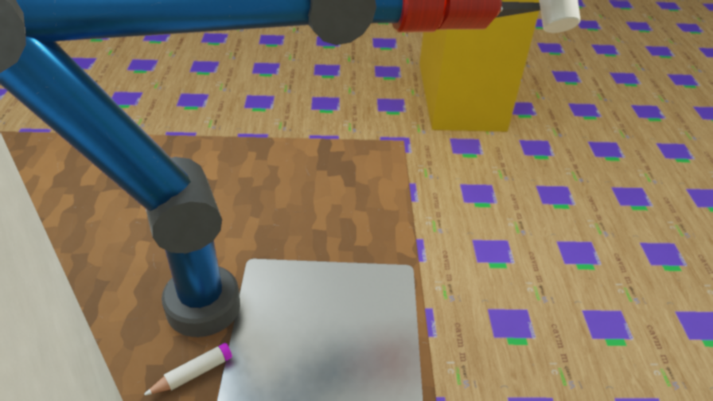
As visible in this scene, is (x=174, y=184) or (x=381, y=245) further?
(x=381, y=245)

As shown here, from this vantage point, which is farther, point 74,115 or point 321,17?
point 321,17

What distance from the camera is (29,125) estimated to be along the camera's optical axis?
2358mm

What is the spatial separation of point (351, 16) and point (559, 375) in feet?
4.433

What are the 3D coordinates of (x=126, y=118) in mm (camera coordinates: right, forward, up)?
(-204, 516, 72)

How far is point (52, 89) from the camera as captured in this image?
0.453 meters

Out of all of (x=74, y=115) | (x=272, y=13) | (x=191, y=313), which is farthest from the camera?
(x=191, y=313)

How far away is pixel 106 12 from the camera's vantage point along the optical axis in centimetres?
44.8

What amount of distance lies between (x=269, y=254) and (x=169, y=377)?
22.0 centimetres

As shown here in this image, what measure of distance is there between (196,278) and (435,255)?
4.406 ft

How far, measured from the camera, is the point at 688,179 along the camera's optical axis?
2.266m

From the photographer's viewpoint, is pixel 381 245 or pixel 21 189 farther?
pixel 381 245

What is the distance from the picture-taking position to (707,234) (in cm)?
204.2

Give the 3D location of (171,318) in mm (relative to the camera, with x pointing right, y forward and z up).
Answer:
(-217, 681, -138)

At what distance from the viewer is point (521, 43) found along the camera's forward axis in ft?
7.139

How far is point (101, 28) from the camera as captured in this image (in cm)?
45.5

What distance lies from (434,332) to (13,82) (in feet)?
4.676

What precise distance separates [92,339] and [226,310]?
189mm

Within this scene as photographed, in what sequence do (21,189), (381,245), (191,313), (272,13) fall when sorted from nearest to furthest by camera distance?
1. (21,189)
2. (272,13)
3. (191,313)
4. (381,245)

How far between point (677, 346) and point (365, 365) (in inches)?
54.70

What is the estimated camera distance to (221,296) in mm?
699

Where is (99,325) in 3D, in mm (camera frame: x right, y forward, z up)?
(-311, 704, -152)

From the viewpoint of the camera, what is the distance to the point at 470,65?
7.336 feet
